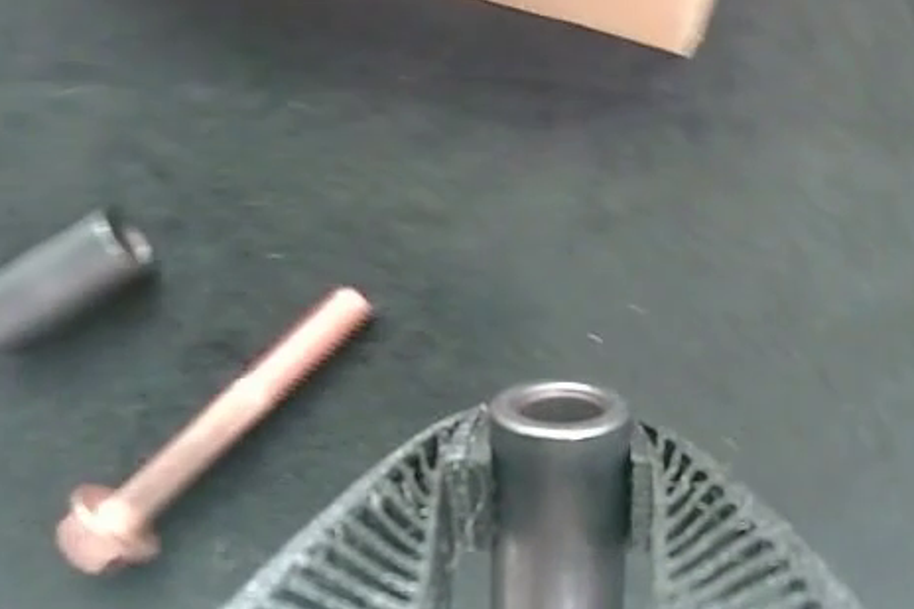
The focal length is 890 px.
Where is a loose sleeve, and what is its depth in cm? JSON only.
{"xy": [56, 280], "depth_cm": 19.8}
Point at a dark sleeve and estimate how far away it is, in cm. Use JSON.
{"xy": [558, 525], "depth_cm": 11.9}
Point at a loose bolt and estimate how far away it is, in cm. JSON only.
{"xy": [215, 428], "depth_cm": 19.4}
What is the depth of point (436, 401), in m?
0.201
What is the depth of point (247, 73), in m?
0.223
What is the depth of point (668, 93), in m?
0.207
